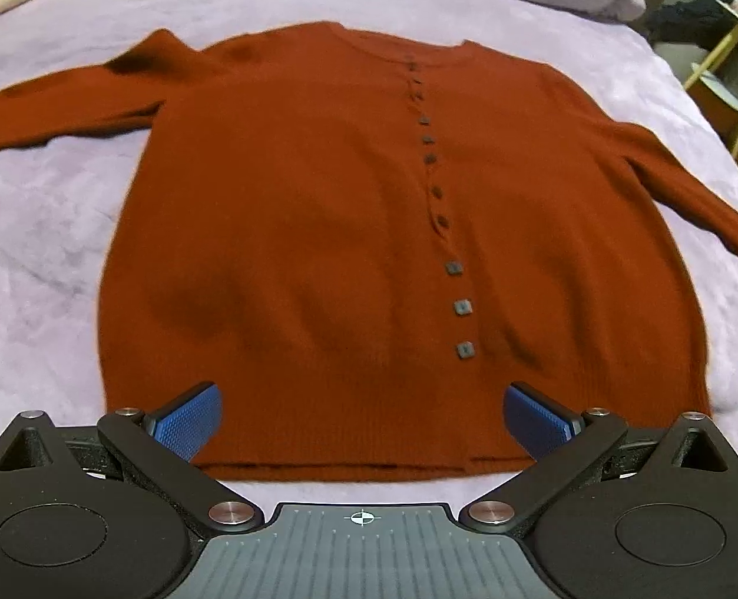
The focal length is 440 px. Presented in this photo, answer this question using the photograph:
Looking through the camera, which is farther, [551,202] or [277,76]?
[277,76]

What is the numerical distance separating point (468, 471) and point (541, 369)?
0.258 ft

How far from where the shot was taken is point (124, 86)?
0.367 metres

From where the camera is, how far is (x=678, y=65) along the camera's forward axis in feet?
5.397

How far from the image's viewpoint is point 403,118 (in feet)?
1.229

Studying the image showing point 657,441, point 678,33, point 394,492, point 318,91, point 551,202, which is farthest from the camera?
point 678,33

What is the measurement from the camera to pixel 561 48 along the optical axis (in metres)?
0.591

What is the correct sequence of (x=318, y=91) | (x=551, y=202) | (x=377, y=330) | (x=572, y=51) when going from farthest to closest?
(x=572, y=51), (x=318, y=91), (x=551, y=202), (x=377, y=330)

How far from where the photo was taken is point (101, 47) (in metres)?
0.444

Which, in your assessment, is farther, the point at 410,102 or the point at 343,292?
the point at 410,102

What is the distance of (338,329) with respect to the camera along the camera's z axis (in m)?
0.250

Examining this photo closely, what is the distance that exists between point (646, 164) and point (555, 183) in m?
0.149

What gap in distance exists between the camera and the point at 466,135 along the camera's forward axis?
375 mm

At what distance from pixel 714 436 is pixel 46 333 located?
33.3cm

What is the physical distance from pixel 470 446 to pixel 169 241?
224 millimetres

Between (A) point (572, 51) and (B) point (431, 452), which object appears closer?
(B) point (431, 452)

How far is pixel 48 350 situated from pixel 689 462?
320 mm

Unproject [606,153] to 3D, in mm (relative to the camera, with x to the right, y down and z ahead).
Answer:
(249, -149, 392)

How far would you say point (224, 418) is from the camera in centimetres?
22.1

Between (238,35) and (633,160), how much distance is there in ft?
1.595

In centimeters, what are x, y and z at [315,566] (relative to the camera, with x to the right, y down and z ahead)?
(-0.7, 3.6, 5.2)

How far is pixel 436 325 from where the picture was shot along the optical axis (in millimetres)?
259

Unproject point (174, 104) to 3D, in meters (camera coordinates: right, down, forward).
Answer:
(-0.175, -0.175, 0.341)
